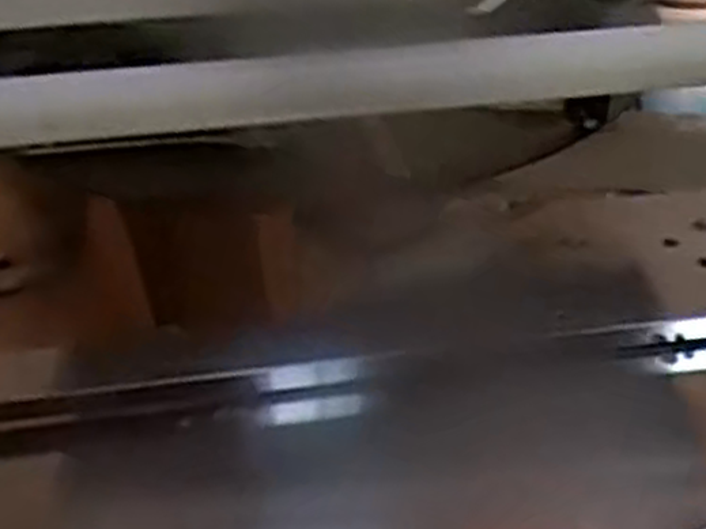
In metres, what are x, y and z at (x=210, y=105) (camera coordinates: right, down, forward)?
(-0.077, -0.087, 0.607)

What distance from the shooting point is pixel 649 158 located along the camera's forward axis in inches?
42.39

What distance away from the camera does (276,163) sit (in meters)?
0.985

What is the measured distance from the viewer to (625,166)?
42.47 inches

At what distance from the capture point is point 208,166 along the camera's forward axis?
40.00 inches

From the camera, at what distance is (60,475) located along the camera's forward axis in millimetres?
710

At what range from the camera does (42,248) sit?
95.7 cm

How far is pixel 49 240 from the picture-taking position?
95.8cm

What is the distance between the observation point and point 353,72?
595 millimetres

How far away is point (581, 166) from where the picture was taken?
42.35 inches
